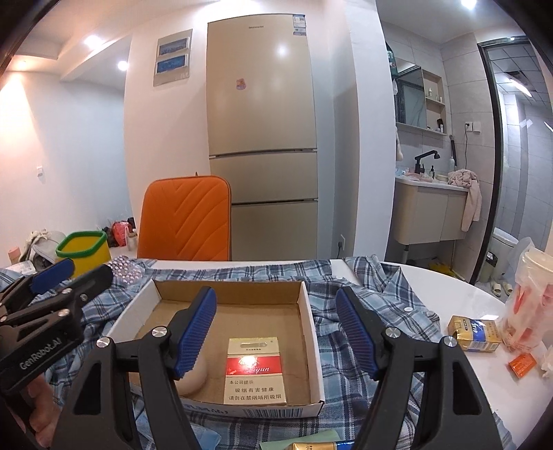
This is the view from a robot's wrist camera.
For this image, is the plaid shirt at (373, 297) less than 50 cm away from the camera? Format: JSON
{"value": true}
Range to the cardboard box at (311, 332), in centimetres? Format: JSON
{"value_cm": 20.7}
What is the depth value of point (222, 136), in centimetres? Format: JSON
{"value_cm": 92.0}
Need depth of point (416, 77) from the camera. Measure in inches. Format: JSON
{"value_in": 45.2}
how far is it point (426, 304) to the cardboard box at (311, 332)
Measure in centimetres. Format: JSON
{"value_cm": 22.2}
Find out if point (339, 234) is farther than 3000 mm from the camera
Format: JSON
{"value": false}
